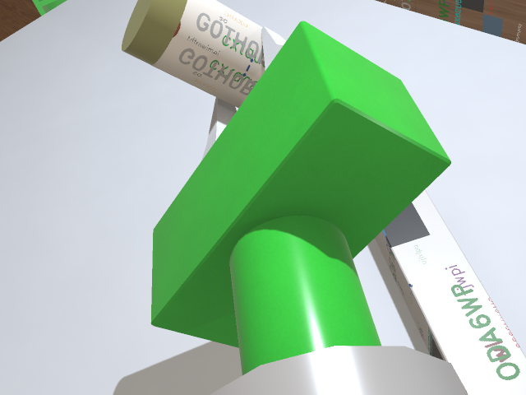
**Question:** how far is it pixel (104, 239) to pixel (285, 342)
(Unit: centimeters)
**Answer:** 39.9 cm

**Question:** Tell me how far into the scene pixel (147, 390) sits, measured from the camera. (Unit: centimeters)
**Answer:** 40.8 cm

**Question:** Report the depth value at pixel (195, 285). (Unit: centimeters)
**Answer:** 20.2 cm

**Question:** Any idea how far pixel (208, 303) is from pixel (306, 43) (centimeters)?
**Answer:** 10.1 cm

